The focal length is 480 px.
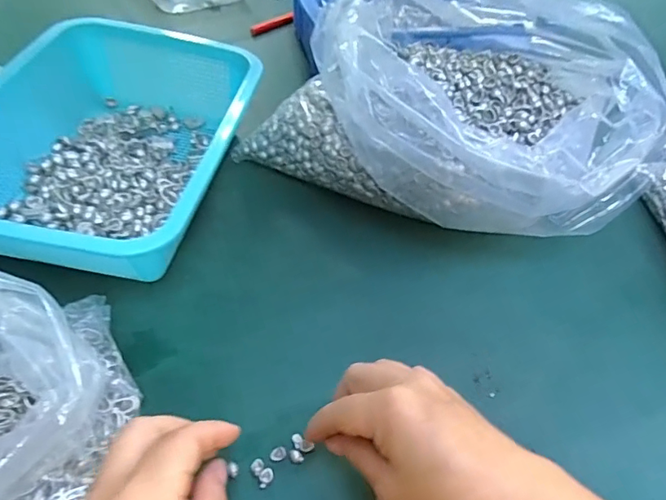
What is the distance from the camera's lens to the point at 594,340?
1.230ft

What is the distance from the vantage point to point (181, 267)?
1.292 feet

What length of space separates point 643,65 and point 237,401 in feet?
1.304

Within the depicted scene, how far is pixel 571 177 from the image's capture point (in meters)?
0.373

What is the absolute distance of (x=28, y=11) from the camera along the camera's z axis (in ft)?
2.124

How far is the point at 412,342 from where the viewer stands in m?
0.376

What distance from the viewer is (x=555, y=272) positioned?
40.9 cm

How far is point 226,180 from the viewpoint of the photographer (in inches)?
18.43

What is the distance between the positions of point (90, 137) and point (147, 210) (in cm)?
10.9

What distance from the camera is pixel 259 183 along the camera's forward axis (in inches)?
18.43

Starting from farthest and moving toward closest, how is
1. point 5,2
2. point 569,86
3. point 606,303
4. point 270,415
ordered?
point 5,2 > point 569,86 > point 606,303 > point 270,415

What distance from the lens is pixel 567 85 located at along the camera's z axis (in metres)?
0.446

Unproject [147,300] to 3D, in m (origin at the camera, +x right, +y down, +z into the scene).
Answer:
(-0.140, 0.040, 0.372)

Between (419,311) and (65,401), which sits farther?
(419,311)

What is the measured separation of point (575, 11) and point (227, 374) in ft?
1.310

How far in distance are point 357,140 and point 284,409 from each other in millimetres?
221

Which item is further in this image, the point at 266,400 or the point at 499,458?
the point at 266,400

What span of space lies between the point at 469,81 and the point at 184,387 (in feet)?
1.166

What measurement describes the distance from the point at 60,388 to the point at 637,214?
0.522 m

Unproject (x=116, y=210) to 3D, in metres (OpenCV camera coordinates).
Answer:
(-0.176, -0.030, 0.409)

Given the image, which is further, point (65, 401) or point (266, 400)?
point (266, 400)

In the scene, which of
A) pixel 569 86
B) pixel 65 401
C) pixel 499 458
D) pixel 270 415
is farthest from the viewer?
pixel 569 86

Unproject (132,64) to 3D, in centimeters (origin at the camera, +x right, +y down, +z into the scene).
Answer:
(-19.2, -17.6, 49.3)
